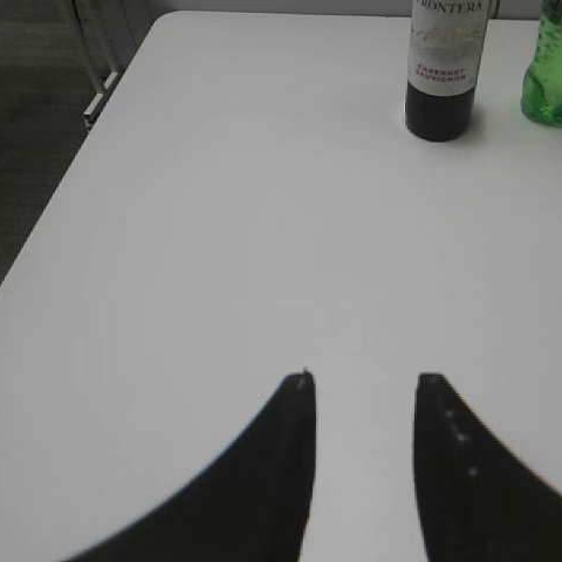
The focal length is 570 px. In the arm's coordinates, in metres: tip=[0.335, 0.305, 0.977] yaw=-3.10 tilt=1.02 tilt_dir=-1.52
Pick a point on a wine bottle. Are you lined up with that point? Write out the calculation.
Wine bottle: at (445, 70)
Spot straight below the gripper: below the image
Gap right in the image ≈ 0.071 m
Gap up in the image ≈ 0.389 m
Image right, in the arm's axes = (cos(yaw), sin(yaw)) = (cos(-3.10), sin(-3.10)) = (-0.999, -0.042)
Image up, in the arm's axes = (-sin(yaw), cos(yaw)) = (0.042, -0.999)
Move = gap right × image right + gap up × image up = 0.071 × (-0.999, -0.042) + 0.389 × (0.042, -0.999) = (-0.055, -0.392) m
Goal = tip + move = (0.335, 0.305) + (-0.055, -0.392) = (0.280, -0.087) m
Length of the move = √((-0.055)² + (-0.392)²) = 0.396 m
Lined up (within 0.02 m)? 0.396 ≥ 0.02, so no
